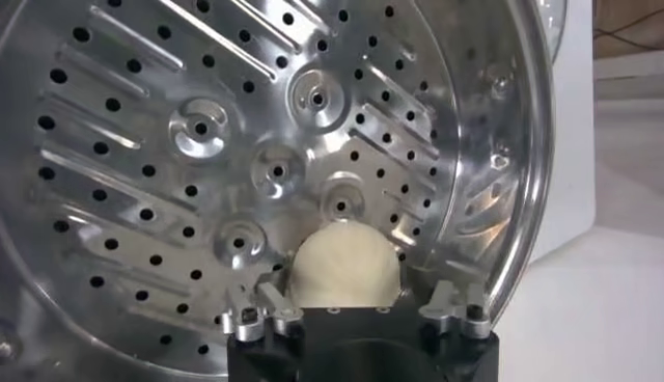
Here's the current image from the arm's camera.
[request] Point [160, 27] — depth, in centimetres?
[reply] ~17.5 cm
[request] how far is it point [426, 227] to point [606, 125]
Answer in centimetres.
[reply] ~100.1 cm
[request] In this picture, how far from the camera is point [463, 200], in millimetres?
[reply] ~255 mm
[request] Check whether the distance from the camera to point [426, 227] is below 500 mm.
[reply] yes
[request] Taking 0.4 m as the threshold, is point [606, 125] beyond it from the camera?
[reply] yes
